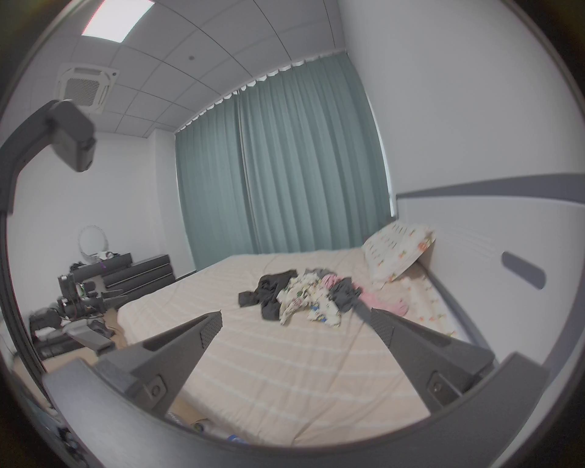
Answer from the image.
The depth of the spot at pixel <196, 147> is 89.4 in.
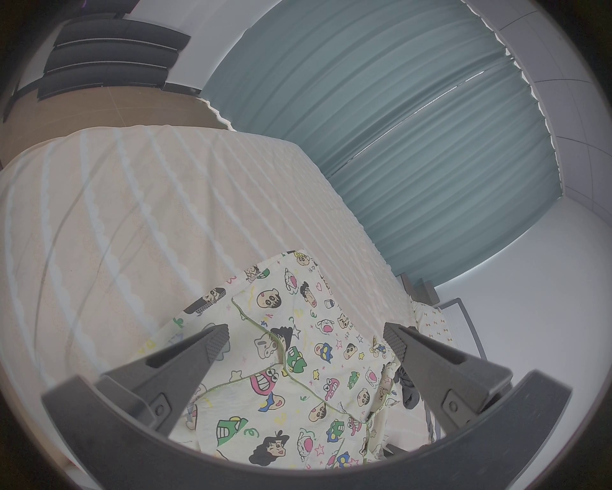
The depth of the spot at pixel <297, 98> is 43.4 in.
